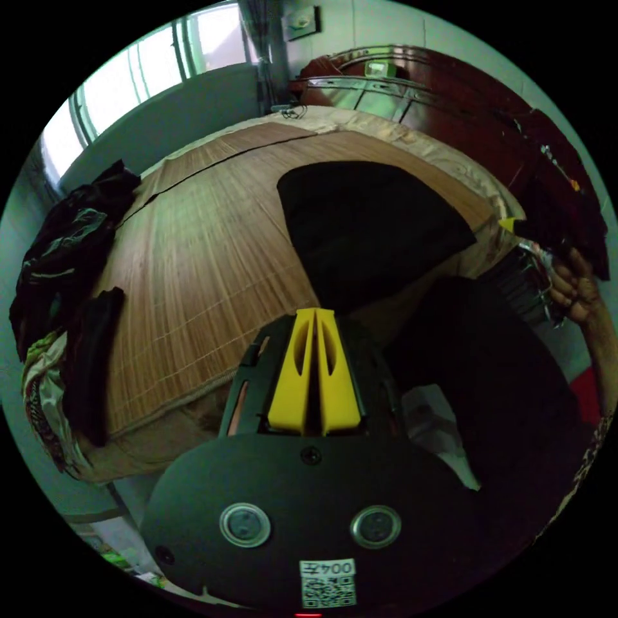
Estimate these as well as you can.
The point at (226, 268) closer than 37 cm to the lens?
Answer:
Yes.
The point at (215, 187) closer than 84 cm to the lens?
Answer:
Yes.
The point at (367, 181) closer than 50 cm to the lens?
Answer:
Yes.
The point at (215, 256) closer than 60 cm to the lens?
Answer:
Yes.
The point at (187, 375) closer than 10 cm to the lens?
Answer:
No.
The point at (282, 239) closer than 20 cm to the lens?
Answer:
No.
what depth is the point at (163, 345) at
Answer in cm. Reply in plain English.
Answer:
It's about 23.2 cm away.
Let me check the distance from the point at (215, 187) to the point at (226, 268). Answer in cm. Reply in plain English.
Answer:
Roughly 35.8 cm in a straight line.
